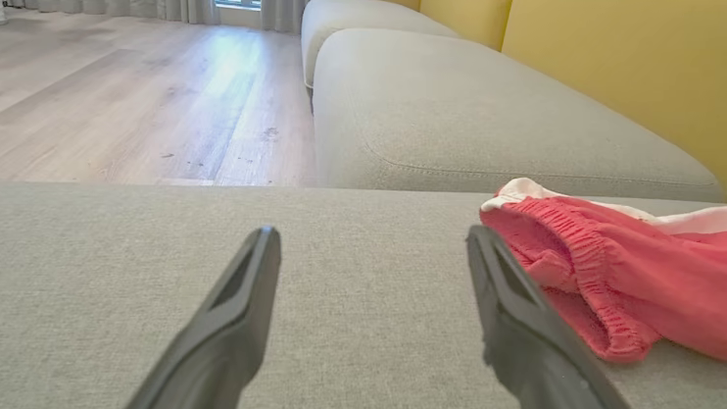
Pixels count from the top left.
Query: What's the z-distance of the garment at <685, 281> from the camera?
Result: 24.1 centimetres, roughly.
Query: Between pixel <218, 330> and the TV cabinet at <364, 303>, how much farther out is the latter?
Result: I can't find the TV cabinet in this picture.
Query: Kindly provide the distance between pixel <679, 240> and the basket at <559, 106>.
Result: This photo doesn't show any basket.
